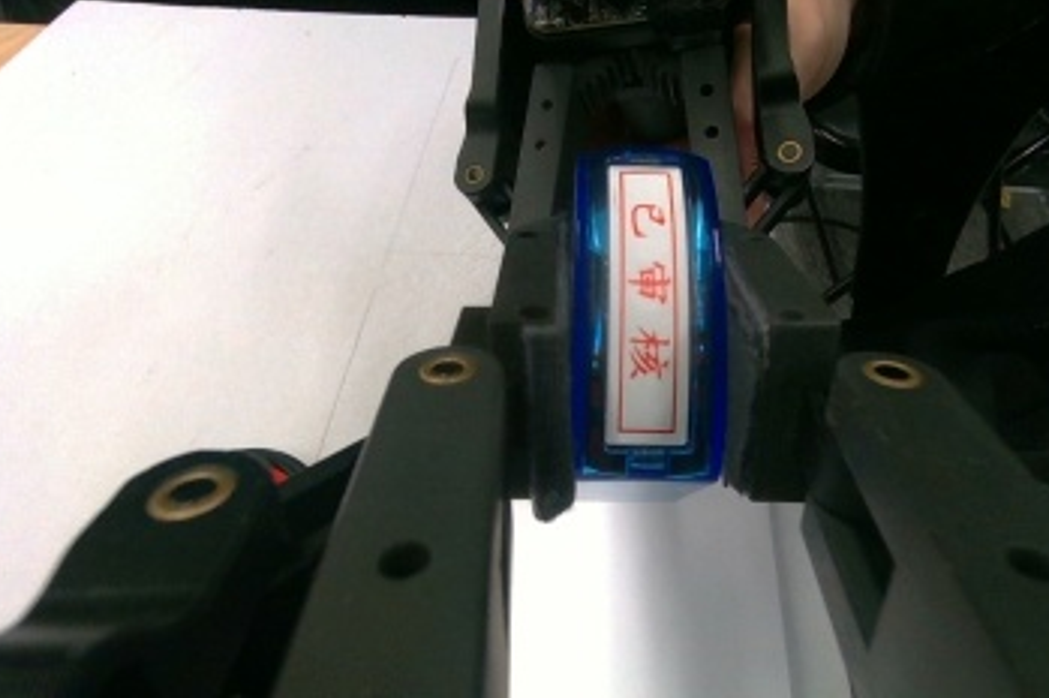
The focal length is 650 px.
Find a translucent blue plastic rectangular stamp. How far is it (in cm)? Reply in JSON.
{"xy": [647, 326], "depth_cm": 10.7}
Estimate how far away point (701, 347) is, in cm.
10.6
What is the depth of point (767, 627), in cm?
22.3
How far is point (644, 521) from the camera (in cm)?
24.6
